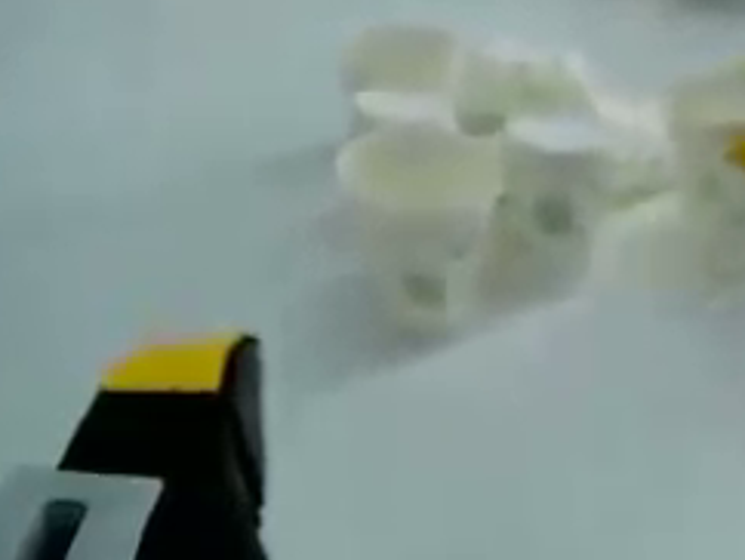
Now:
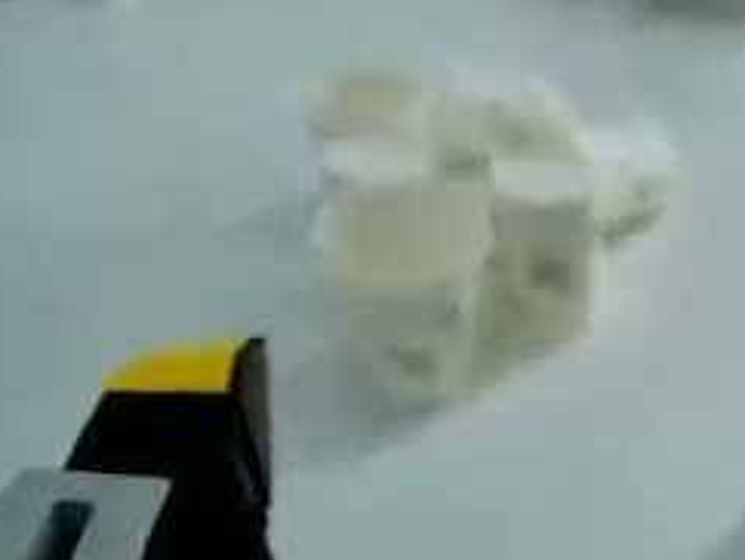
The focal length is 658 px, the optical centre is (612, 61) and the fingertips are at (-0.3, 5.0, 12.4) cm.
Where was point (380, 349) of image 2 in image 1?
[394, 276]
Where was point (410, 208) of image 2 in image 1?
[432, 146]
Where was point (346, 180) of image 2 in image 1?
[374, 117]
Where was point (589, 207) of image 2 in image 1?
[603, 162]
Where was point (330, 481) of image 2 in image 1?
[336, 397]
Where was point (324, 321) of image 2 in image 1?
[343, 250]
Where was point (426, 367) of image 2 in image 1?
[437, 296]
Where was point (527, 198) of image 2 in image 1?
[544, 145]
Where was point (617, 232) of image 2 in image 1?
[630, 194]
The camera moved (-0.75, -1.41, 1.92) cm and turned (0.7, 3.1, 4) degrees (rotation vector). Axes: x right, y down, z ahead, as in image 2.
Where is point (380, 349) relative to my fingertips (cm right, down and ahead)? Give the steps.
Match in image 1: (394, 276)
Lens distortion: too large to triangulate
Depth by eye ≈ 23.5 cm
Right of the camera ≈ -9.4 cm
Down from the camera ≈ 11.6 cm
From the fingertips = (right, down, depth) − fingertips = (-9.4, 11.6, 23.5) − (-0.3, 5.0, 12.4) = (-9.1, 6.6, 11.1) cm
Would the fingertips close on that exact spot? no
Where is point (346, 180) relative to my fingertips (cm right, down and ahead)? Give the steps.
Match in image 1: (374, 117)
Lens distortion: too large to triangulate
Depth by eye ≈ 27.5 cm
Right of the camera ≈ -12.0 cm
Down from the camera ≈ 5.3 cm
From the fingertips = (right, down, depth) − fingertips = (-12.0, 5.3, 27.5) − (-0.3, 5.0, 12.4) = (-11.7, 0.3, 15.1) cm
Would the fingertips close on that exact spot? no
